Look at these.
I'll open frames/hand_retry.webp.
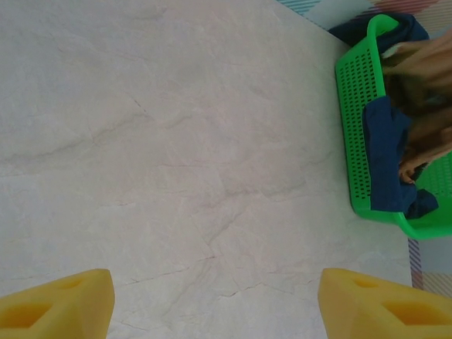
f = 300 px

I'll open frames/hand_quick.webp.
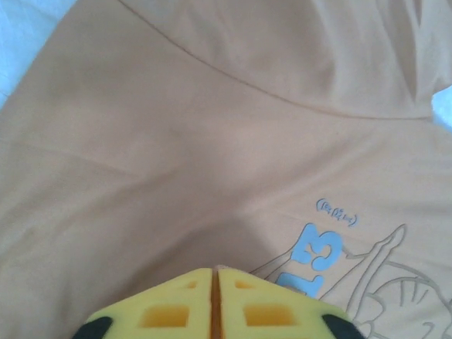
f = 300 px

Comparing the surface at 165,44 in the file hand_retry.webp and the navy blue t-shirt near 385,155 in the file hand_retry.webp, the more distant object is the navy blue t-shirt near 385,155 in the file hand_retry.webp.
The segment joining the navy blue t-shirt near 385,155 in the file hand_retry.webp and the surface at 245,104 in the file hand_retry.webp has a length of 21.9 centimeters.
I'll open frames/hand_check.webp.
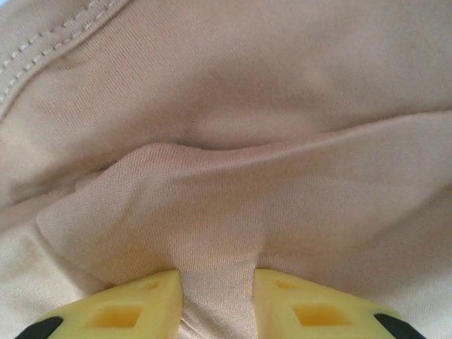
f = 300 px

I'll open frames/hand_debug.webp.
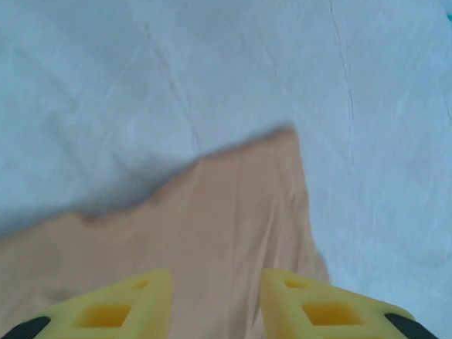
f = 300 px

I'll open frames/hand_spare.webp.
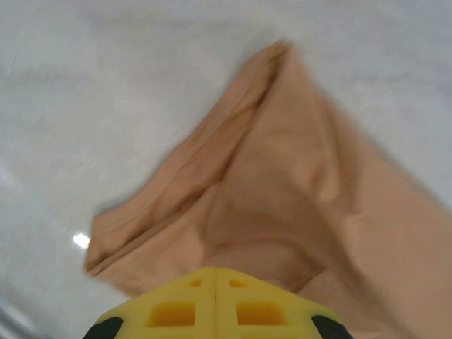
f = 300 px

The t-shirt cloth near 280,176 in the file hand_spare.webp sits 23.5 centimeters from the camera.
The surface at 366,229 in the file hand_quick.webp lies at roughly 17.7 centimeters from the camera.
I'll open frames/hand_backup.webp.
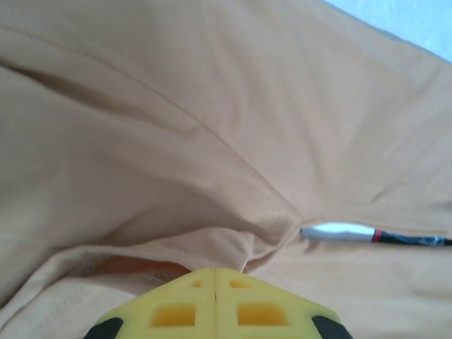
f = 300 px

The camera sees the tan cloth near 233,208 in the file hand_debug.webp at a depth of 17.7 centimeters.
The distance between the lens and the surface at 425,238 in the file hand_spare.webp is 24.8 centimeters.
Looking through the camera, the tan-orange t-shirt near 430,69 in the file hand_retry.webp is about 49.5 centimeters away.
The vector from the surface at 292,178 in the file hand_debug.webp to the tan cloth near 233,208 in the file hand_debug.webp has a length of 4.3 centimeters.
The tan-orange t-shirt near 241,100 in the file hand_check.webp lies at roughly 7.3 centimeters from the camera.
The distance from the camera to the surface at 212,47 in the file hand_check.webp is 6.8 centimeters.
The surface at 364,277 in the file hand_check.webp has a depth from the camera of 9.3 centimeters.
